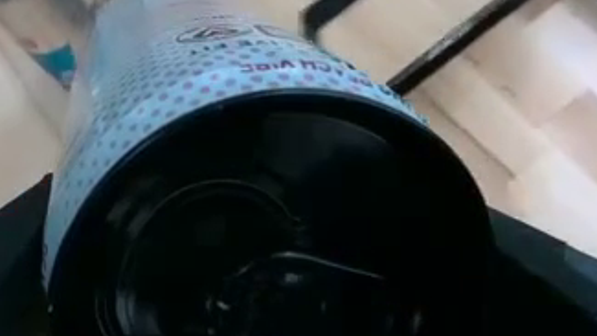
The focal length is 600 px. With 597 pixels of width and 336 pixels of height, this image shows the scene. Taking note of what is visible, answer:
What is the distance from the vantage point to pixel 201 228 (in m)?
0.07

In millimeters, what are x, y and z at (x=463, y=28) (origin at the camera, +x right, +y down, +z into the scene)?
(97, -85, 373)

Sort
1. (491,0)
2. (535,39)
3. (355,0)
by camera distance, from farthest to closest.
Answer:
(535,39)
(491,0)
(355,0)

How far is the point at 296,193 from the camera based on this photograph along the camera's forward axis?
0.252ft

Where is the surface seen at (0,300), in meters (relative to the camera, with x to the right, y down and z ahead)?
(-0.034, 0.015, 0.066)

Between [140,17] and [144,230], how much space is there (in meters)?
0.06

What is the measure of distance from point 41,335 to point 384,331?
4.6 cm

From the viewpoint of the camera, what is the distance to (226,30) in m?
0.09

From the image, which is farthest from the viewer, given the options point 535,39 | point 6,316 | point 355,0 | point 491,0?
point 535,39

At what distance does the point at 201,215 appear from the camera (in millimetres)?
74

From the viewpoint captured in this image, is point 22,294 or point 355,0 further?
point 355,0

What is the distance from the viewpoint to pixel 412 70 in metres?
0.37

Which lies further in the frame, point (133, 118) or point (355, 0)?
point (355, 0)

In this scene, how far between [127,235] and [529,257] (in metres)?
0.05

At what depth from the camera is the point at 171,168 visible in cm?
7.0

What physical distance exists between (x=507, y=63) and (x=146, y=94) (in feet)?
1.22

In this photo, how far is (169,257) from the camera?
0.245 ft

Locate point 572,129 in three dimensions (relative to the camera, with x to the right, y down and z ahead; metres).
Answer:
(0.163, -0.025, 0.396)

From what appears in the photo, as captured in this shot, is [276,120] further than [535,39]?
No

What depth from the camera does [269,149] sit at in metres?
0.07

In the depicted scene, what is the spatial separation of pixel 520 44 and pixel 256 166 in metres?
0.38

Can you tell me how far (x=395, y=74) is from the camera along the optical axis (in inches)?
14.29

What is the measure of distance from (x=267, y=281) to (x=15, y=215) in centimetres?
3.7
